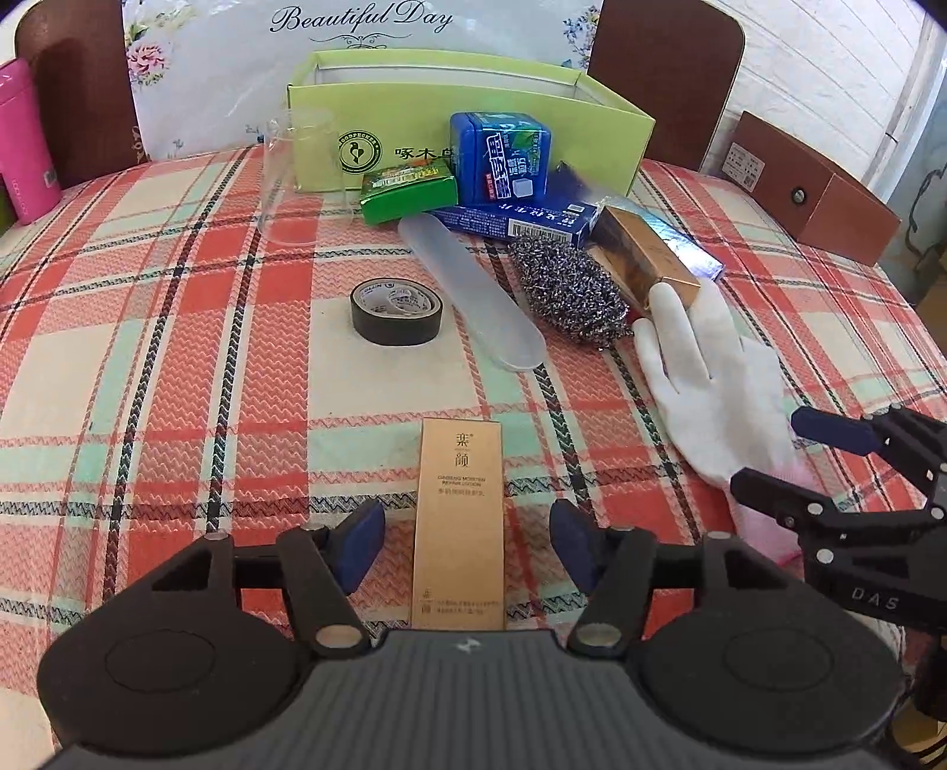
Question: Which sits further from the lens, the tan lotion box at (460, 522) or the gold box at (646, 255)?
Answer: The more distant is the gold box.

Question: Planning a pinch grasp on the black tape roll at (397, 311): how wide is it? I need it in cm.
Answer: Probably around 4.5 centimeters.

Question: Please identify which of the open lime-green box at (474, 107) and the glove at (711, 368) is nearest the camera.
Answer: The glove is closer to the camera.

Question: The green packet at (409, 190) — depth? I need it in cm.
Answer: Roughly 24.8 centimeters.

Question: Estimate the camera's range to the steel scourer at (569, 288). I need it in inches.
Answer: The depth is 8.6 inches.

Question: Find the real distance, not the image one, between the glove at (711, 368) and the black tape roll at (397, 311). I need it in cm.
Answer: Estimated: 16.4 centimeters.

